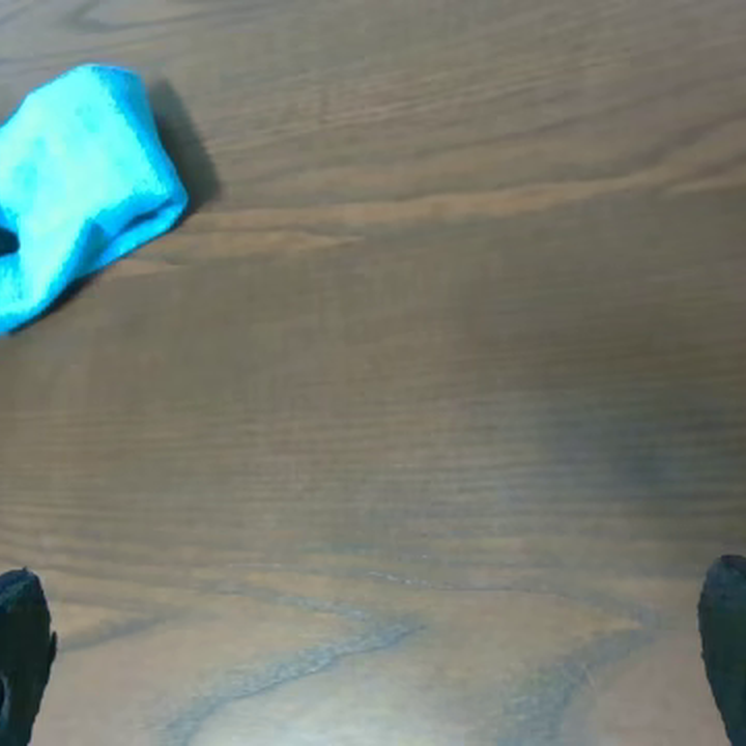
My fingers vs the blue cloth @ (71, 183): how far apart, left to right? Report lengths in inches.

The left-right offset of the blue cloth @ (71, 183) with respect to the end effector is 6.3 in left.

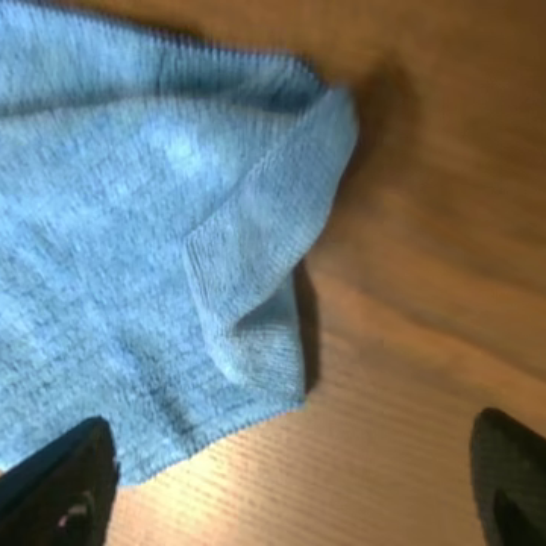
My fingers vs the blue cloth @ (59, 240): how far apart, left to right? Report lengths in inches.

The left-right offset of the blue cloth @ (59, 240) with respect to the end effector is 3.7 in left.

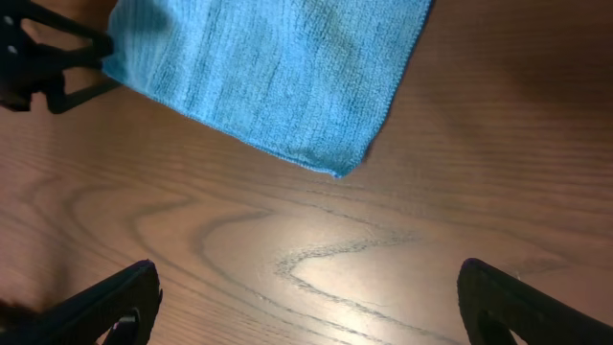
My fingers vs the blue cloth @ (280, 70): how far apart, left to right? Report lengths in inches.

The left-right offset of the blue cloth @ (280, 70) with respect to the end effector is 0.8 in left.

